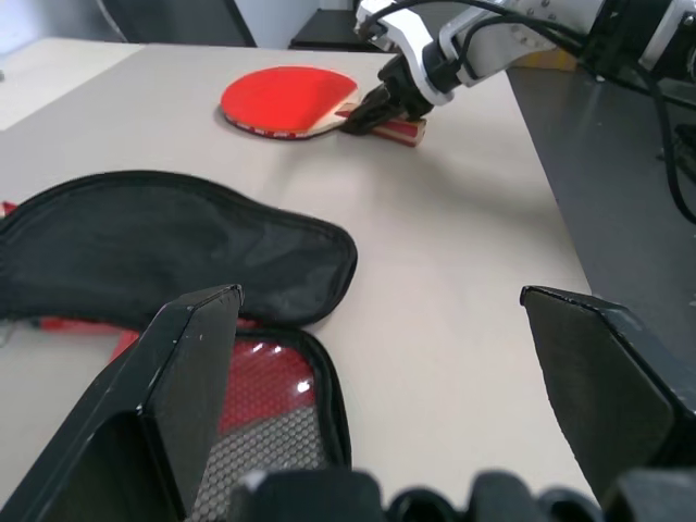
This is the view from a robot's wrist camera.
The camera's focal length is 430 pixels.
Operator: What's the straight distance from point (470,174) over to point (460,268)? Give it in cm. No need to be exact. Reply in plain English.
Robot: Measured point to point, point (470,174) and point (460,268) are 14 centimetres apart.
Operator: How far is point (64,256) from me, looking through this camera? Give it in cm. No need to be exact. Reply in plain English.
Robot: The camera is separated from point (64,256) by 30 centimetres.
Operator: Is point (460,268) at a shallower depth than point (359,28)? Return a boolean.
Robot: true
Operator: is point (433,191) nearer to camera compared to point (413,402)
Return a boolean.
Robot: false
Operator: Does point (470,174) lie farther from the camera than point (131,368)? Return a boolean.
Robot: true
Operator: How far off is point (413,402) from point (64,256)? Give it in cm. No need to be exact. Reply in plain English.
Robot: The real-world distance between point (64,256) and point (413,402) is approximately 26 centimetres.
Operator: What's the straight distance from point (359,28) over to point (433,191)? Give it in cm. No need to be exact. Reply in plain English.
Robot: In the real scene, point (359,28) and point (433,191) are separated by 16 centimetres, point to point.
